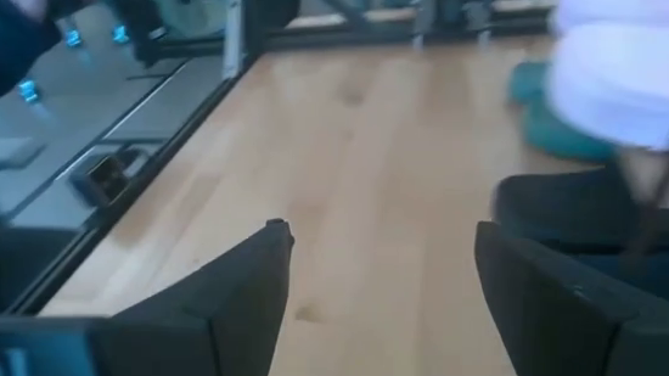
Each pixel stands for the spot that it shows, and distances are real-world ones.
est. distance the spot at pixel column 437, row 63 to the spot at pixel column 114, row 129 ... 211.0 cm
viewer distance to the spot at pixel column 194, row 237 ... 39.8 cm
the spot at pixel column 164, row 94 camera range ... 248.9 cm
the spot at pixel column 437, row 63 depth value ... 60.7 cm
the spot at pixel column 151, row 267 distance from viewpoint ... 37.7 cm
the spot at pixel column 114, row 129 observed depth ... 220.5 cm
